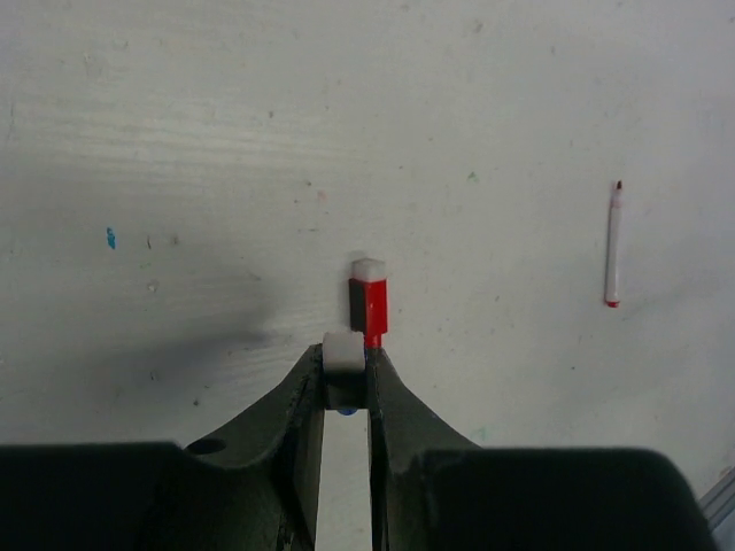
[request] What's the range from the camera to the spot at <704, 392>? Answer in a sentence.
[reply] Relative to the camera, the spot at <704, 392> sits at a depth of 0.483 m.
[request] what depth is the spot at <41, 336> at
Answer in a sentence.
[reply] The range from the camera to the spot at <41, 336> is 0.128 m.
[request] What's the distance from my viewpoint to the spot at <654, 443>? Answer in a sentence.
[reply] From where the picture was taken, the spot at <654, 443> is about 0.421 m away.
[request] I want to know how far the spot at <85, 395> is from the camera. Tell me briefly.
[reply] The camera depth at the spot at <85, 395> is 0.138 m.
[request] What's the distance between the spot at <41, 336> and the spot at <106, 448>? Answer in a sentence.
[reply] distance from the spot at <41, 336> to the spot at <106, 448> is roughly 0.121 m
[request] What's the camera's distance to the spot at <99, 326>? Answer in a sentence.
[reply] Looking through the camera, the spot at <99, 326> is about 0.137 m away.
